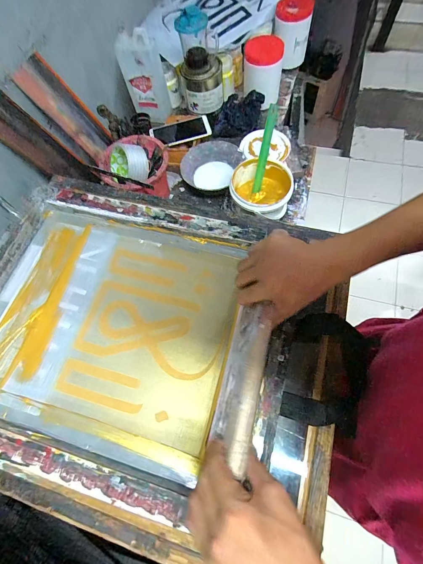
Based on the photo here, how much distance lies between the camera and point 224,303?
43.8cm

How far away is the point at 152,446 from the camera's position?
0.368 meters

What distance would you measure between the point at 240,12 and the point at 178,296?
867 millimetres

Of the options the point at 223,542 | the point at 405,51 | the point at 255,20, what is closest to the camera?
the point at 223,542

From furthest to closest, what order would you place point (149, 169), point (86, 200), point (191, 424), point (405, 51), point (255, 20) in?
point (405, 51) > point (255, 20) > point (149, 169) > point (86, 200) > point (191, 424)

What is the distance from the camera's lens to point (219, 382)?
38.6cm

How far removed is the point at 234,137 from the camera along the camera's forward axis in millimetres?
808

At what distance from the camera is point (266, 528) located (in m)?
0.218

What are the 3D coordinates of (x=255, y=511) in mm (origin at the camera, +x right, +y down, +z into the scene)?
(36, 186, 224)

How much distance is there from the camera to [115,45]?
2.265ft

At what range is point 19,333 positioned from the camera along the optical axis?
1.431 ft

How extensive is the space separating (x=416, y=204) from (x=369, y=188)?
1494 mm

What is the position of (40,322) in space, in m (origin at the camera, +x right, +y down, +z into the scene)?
(-0.272, 0.065, 0.441)

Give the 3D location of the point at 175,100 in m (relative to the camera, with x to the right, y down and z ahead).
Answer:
(-0.109, -0.551, 0.838)

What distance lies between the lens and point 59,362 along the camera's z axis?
410 millimetres

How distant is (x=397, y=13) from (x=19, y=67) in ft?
7.332

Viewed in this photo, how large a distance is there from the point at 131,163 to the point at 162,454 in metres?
0.545

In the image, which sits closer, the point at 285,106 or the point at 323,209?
the point at 285,106

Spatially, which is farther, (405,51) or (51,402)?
(405,51)

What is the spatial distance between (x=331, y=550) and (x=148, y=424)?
1.204 m

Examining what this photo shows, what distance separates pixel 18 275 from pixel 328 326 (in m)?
0.515

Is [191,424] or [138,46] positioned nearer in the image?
[191,424]

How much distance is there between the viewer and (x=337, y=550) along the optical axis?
105.6 centimetres
